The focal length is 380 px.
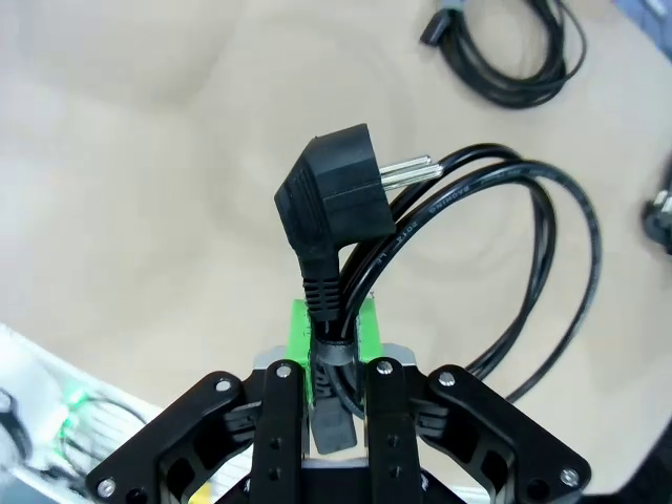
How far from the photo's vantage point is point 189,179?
0.973 ft

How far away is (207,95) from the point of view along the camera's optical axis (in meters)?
0.281

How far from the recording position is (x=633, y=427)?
0.415m

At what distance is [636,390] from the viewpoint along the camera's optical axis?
39.5 centimetres

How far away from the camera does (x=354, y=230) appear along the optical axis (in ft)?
0.393

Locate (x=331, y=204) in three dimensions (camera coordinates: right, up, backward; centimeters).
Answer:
(-0.1, 1.6, -11.5)

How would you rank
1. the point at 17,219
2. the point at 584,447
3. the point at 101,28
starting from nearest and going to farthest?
the point at 101,28 → the point at 17,219 → the point at 584,447

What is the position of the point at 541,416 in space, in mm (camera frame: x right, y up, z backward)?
(247, -190, -382)

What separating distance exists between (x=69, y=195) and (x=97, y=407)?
39.3 cm

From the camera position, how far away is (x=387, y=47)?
281mm

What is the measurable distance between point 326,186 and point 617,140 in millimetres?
376

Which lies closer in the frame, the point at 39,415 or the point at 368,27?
the point at 368,27

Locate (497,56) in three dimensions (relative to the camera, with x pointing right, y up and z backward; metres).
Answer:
(0.145, 0.180, -0.286)

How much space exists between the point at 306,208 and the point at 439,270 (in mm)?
235

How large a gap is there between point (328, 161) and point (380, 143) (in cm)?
20.4

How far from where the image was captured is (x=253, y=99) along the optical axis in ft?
0.935

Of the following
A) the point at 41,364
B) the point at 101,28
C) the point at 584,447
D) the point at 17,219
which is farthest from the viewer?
the point at 41,364

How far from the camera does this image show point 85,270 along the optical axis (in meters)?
0.308

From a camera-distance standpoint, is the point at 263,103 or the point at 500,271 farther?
the point at 500,271

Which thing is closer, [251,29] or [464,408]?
[464,408]

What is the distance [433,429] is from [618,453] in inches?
23.14

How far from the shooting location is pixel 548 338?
1.169 ft

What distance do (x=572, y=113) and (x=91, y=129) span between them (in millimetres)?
450
